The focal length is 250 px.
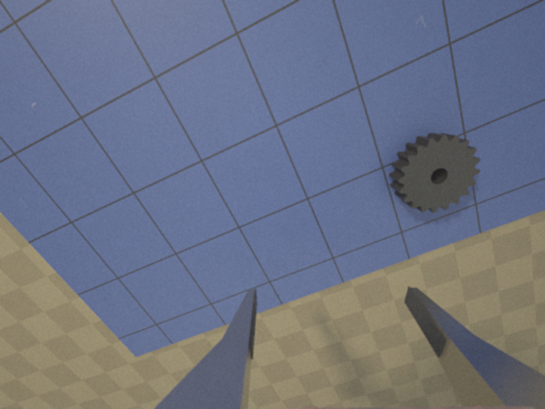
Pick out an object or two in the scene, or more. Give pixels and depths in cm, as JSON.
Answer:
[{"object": "gear", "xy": [443, 179], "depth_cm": 12.9}]

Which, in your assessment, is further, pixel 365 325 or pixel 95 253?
pixel 365 325

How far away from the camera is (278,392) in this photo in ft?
0.677

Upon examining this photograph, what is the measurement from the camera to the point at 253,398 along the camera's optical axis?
0.208 metres

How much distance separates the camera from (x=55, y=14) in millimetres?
110

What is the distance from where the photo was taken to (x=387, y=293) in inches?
6.68

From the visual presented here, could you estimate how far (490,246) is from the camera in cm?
15.7

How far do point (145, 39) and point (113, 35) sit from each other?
1.4 centimetres

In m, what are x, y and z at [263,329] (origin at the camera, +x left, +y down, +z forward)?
(0.006, 0.089, 0.181)

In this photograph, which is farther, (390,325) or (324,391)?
(324,391)

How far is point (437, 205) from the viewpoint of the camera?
13.3 centimetres

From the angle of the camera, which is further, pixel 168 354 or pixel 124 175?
pixel 168 354

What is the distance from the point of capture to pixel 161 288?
6.49 inches

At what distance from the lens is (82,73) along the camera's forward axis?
0.389 feet

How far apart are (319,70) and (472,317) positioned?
195 mm

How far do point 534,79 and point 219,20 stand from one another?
0.151m

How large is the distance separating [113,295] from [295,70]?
0.574ft

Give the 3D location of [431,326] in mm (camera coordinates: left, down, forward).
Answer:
(-58, 44, 92)
